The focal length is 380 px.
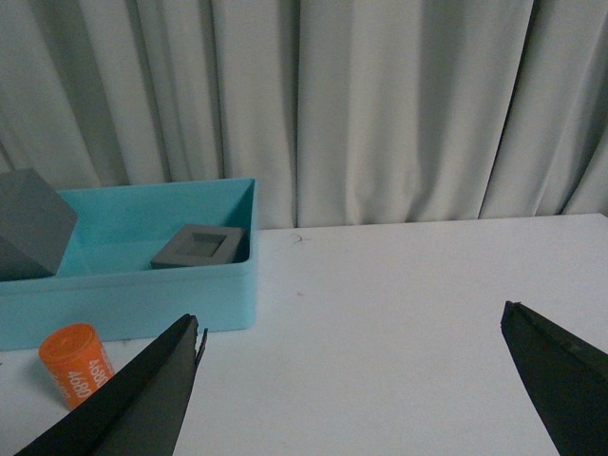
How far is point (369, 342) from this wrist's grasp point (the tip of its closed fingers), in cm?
35.7

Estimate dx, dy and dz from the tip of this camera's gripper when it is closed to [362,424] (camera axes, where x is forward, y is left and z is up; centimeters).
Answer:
(25.0, -4.6, -15.6)

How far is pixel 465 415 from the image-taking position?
35.5 centimetres

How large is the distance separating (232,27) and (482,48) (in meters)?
0.330

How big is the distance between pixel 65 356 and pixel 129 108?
34.9 cm

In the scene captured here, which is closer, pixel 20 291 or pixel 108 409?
pixel 108 409

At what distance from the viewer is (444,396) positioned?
373 millimetres

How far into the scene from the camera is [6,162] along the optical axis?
1.872ft

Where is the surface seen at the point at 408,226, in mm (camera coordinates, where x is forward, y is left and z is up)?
(655, -181, 10)

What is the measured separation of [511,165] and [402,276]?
0.268m

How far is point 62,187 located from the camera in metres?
0.592

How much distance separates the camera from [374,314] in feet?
1.553

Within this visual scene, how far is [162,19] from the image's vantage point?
46.0cm

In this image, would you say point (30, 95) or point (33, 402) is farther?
point (30, 95)

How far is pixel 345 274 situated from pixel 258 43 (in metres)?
0.334

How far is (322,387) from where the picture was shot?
38.6cm

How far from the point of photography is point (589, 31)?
485 millimetres

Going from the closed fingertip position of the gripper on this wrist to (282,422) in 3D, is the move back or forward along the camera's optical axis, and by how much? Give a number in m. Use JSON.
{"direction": "forward", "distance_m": 0.253}

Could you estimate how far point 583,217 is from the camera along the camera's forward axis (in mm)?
665

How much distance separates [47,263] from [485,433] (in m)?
0.482

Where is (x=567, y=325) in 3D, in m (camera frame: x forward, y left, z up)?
(0.450, -0.316, -0.111)

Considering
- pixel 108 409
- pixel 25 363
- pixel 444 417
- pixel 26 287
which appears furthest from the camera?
pixel 25 363

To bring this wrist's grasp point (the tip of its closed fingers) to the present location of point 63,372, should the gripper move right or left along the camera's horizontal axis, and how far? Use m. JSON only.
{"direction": "left", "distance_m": 0.218}

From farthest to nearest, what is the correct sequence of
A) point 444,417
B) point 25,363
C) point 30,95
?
point 30,95 > point 25,363 > point 444,417

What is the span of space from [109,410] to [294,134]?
53.6 centimetres

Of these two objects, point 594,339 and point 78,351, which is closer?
point 78,351

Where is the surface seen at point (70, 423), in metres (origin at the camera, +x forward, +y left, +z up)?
(0.064, 0.040, -0.033)
